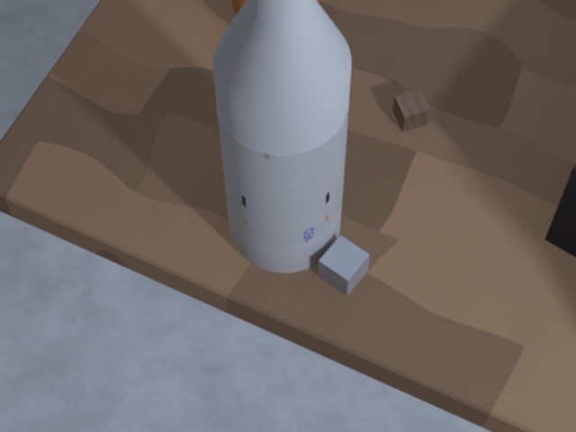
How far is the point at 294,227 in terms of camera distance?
0.74 meters

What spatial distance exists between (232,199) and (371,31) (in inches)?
8.59

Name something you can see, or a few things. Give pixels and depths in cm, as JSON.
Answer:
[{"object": "cube", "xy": [343, 265], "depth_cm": 77.6}]

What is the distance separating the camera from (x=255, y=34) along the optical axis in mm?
611

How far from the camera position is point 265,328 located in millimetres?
807

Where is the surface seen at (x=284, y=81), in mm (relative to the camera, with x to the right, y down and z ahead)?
(-2, -70, 622)

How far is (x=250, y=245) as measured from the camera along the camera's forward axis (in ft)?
2.56

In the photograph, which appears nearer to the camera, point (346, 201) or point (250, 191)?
point (250, 191)

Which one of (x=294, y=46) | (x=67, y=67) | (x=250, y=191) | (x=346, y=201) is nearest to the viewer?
(x=294, y=46)

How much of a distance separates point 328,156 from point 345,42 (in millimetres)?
71

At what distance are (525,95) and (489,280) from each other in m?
0.15

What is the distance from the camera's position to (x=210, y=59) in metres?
0.88

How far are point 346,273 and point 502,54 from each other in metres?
0.23

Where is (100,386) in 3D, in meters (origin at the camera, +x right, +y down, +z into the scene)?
(-0.262, 0.238, 1.675)

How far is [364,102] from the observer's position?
0.86 m

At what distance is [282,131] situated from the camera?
2.124ft

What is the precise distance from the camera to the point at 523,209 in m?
0.82

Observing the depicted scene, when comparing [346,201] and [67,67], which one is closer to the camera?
[346,201]
